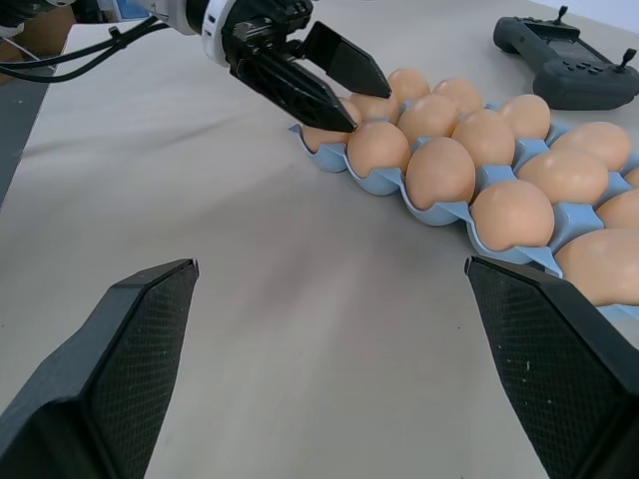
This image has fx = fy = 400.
The real-world distance between pixel (486, 121) and pixel (534, 164) is approximately 38 mm.
The camera is separated from pixel (232, 208) by 256 mm.
In terms of distance to the camera, between pixel (486, 121) and pixel (566, 53) the larger belongs to pixel (566, 53).
Pixel (534, 164) appears at a camera distance of 221 mm.
Pixel (281, 182) sits 277 mm from the camera.
